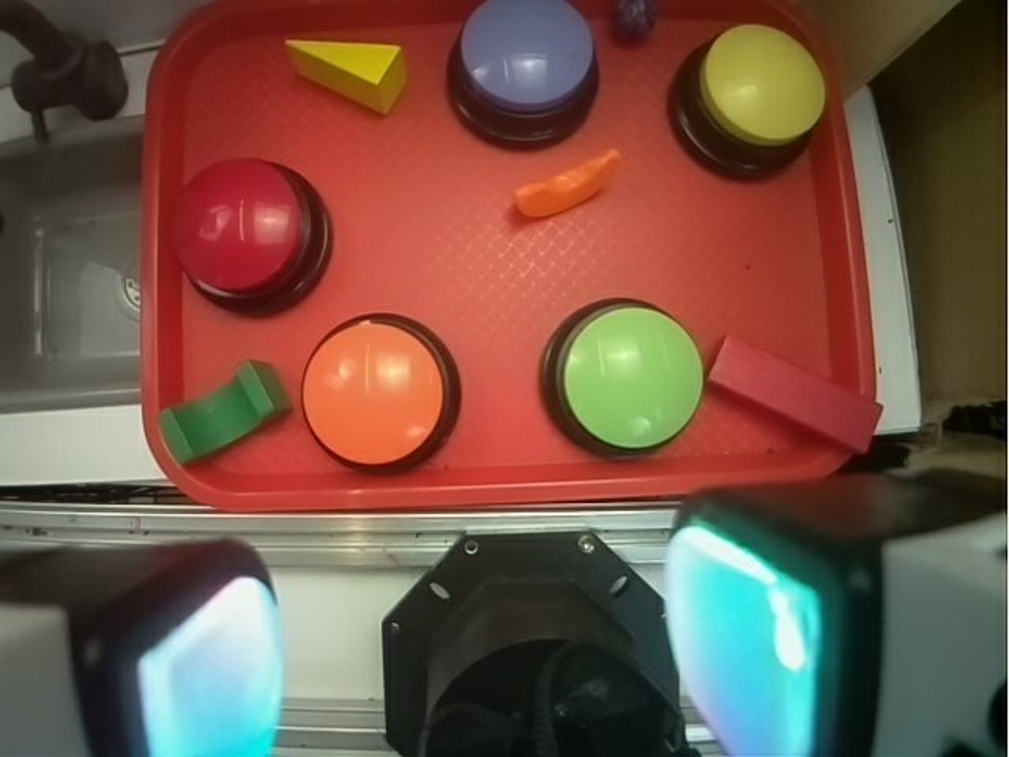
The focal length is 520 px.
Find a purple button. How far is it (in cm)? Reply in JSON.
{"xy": [524, 57], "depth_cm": 27.0}
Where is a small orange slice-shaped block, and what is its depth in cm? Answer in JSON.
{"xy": [566, 182], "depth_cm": 27.7}
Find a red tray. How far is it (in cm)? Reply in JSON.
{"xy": [475, 472], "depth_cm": 28.7}
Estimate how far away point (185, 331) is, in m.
0.292
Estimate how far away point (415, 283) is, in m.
0.294
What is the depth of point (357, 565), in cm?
28.4
